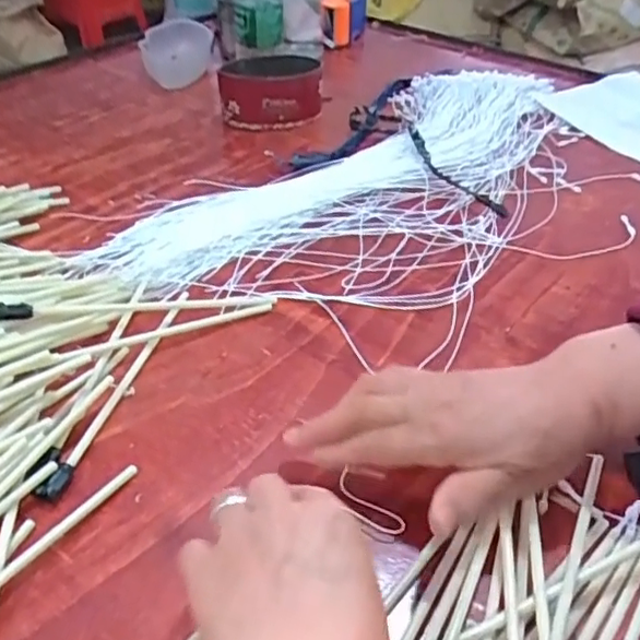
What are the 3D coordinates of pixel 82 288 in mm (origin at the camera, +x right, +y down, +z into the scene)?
(-182, -24, 493)

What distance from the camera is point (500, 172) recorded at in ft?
2.231

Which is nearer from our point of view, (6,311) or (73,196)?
(6,311)

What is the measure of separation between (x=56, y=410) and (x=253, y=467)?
0.451 feet

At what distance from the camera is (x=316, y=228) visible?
0.593 meters

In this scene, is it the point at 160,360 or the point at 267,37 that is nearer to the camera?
the point at 160,360

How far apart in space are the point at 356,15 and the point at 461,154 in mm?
467

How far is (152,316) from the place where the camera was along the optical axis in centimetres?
48.8

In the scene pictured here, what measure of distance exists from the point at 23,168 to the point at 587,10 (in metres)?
1.927

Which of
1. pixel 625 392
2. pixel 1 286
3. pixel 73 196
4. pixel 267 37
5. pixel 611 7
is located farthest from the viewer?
pixel 611 7

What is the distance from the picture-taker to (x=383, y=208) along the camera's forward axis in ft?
2.062

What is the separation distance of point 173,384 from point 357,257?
203 mm

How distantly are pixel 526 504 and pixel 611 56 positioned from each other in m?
2.417

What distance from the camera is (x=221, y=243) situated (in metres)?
0.553

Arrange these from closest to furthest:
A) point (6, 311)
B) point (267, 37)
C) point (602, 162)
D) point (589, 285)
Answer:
point (6, 311)
point (589, 285)
point (602, 162)
point (267, 37)

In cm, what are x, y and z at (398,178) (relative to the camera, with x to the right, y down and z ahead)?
(7.9, -14.2, 64.9)

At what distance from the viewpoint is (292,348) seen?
48.0 centimetres

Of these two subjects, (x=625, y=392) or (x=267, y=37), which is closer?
(x=625, y=392)

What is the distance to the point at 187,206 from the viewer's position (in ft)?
2.013

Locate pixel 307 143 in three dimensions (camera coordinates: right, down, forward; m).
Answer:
(-0.014, -0.200, 0.730)

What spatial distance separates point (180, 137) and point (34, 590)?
56.4 centimetres

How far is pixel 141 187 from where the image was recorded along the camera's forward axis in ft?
2.178

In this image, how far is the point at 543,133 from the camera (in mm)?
736
